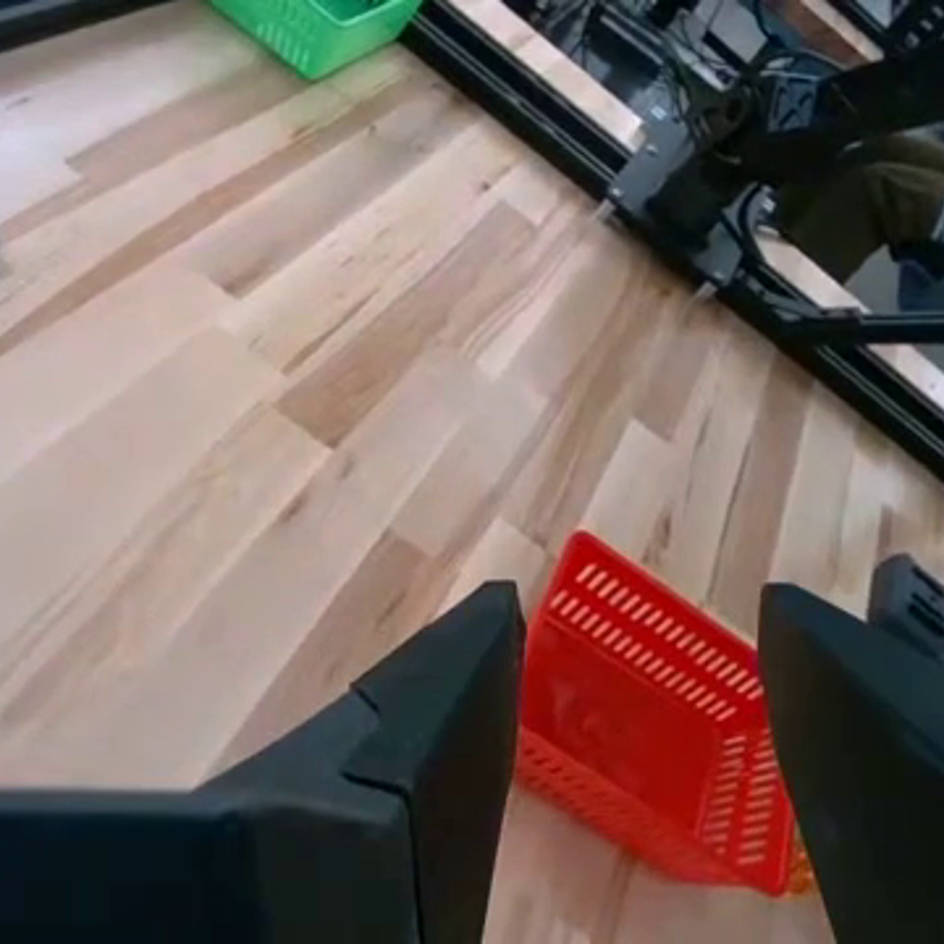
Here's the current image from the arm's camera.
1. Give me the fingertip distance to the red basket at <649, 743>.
Looks like 35 cm.
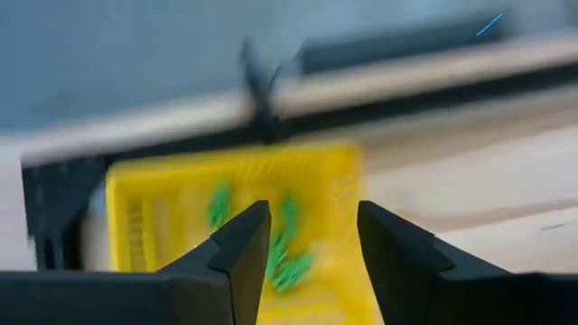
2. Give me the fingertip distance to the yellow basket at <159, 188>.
Looks like 14 cm.
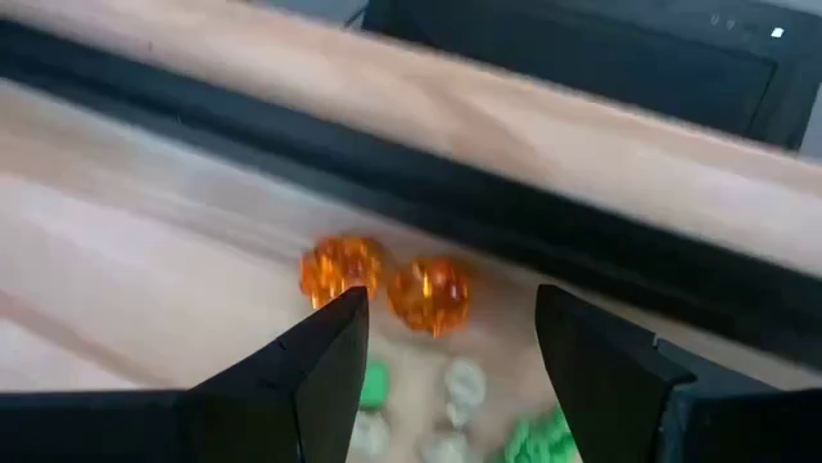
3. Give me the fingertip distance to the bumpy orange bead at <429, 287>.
Looks like 1 cm.
